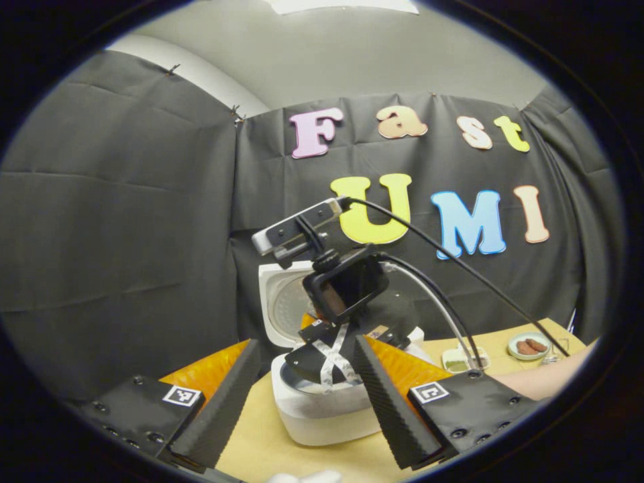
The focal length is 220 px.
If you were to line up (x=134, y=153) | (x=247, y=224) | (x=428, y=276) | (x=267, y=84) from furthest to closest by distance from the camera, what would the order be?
(x=267, y=84), (x=247, y=224), (x=428, y=276), (x=134, y=153)

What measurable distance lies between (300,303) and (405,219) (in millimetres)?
629

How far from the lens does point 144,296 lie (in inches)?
20.68

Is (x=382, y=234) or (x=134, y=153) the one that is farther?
(x=382, y=234)

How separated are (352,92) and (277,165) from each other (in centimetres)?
204.6

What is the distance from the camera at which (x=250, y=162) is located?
106.8 centimetres

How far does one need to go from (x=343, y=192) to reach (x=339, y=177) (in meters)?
0.09

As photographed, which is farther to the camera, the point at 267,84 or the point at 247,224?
the point at 267,84

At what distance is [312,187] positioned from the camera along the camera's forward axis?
0.99 m

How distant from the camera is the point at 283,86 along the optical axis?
6.373ft

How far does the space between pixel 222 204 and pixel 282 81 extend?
2154 mm

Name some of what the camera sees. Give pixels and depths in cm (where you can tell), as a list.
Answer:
- small plate (526,345)
- white rice cooker (318,419)
- divided dish (457,360): 50.8 cm
- bare forearm (539,379)
- wooden table (270,446)

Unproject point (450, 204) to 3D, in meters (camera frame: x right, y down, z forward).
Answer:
(0.588, -0.191, 0.837)

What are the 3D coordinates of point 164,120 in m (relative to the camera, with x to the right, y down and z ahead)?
(-0.669, -0.611, 0.594)

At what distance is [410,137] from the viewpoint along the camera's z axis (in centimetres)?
89.4

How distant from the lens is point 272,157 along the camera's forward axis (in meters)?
1.05

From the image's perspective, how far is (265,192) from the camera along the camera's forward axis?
3.377ft

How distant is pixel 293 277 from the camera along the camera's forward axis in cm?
48.2
